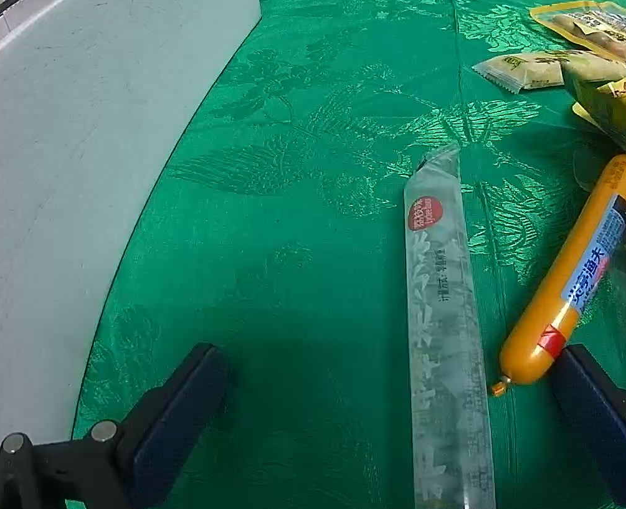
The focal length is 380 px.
1. Say the depth of point (353, 507). Reply in plain English.
0.090 m.
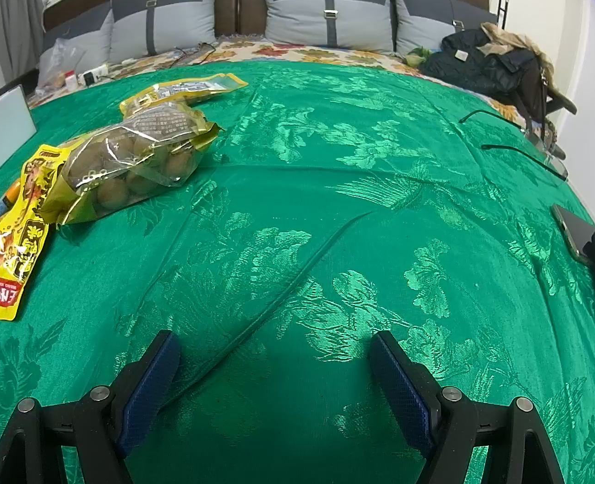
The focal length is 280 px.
2. Say the depth of point (407, 257). Reply in plain English.
0.154 m.
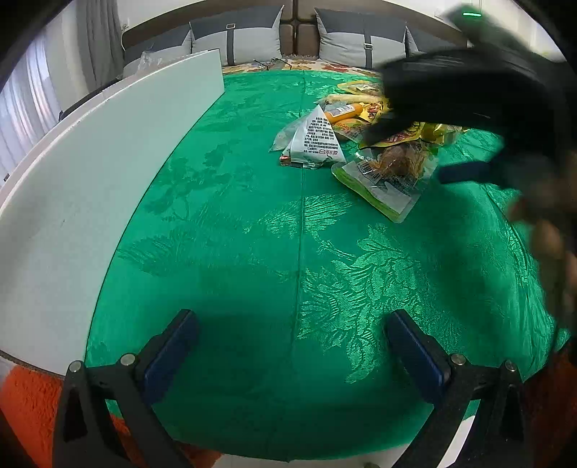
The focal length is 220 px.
3. Say the depth of point (437, 243). Reply in plain English.
0.142 m.
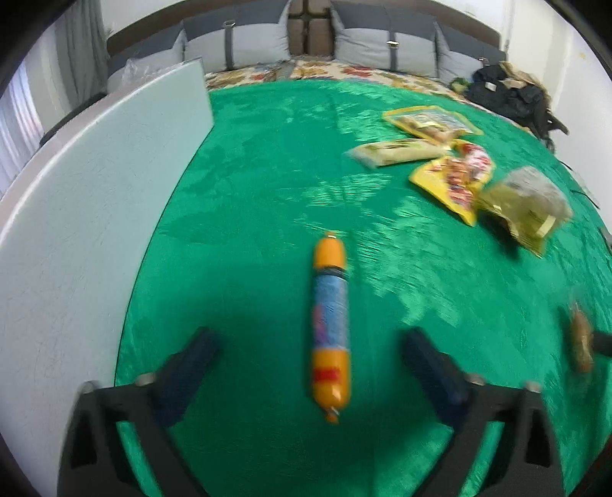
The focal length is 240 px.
4. Say the depth of point (201, 110). Reply in plain English.
0.211 m.
